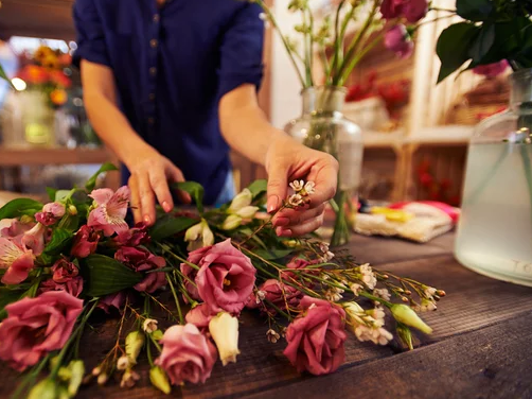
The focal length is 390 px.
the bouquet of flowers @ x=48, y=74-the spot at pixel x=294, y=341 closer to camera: spot at pixel x=294, y=341
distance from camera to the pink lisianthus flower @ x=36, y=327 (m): 0.293
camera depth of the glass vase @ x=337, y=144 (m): 0.564
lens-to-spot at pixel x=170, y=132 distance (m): 0.855
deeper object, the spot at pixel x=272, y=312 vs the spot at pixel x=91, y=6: spot at pixel x=91, y=6
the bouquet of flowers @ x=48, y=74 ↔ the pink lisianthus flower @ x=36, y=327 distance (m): 1.089
